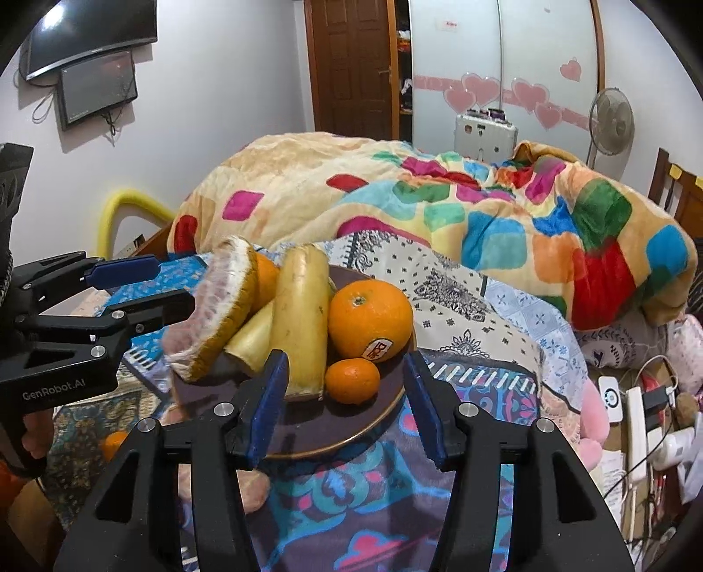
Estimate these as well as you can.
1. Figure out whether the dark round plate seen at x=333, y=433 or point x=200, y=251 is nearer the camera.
the dark round plate seen at x=333, y=433
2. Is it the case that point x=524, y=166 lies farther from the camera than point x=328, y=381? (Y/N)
Y
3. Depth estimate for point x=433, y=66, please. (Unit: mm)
1266 mm
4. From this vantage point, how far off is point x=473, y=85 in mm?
1247 mm
